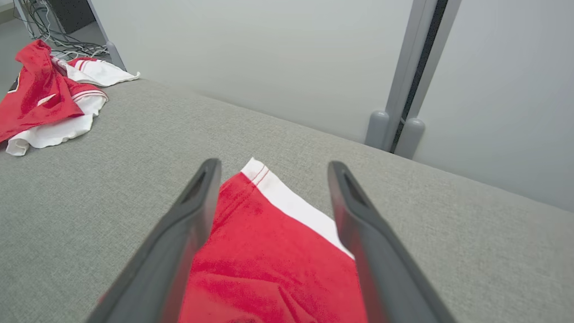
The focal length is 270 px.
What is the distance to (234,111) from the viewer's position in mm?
421

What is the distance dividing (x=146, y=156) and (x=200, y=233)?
0.28 m

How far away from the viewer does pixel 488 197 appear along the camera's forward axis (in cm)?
29.0

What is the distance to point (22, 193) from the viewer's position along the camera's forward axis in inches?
11.31

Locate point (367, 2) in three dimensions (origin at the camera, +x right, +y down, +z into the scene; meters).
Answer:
(0.138, -0.273, 0.459)

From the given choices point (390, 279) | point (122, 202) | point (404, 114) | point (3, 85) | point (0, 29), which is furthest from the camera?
point (0, 29)

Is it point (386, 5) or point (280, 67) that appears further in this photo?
point (280, 67)

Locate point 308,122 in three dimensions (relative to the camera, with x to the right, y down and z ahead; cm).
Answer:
(5.6, -10.1, 70.2)

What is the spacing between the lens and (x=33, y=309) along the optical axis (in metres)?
0.20

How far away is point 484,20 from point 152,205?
20.50 inches

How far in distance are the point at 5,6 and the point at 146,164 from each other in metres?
3.28

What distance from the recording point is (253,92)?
73.7 cm

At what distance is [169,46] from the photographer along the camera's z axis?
79.7 cm

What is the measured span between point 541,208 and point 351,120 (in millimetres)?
397

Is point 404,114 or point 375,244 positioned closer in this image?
point 375,244

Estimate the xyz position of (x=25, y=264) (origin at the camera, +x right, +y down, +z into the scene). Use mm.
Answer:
(-236, 93, 229)

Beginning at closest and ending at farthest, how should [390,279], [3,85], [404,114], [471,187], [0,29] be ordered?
[390,279], [471,187], [404,114], [3,85], [0,29]

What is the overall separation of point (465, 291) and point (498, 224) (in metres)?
0.09

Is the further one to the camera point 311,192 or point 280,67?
point 280,67

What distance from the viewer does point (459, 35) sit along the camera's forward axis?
431 millimetres

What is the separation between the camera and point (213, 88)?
0.82 m

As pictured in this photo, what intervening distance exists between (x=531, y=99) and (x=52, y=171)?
2.293ft

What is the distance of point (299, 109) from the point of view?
69.4 cm
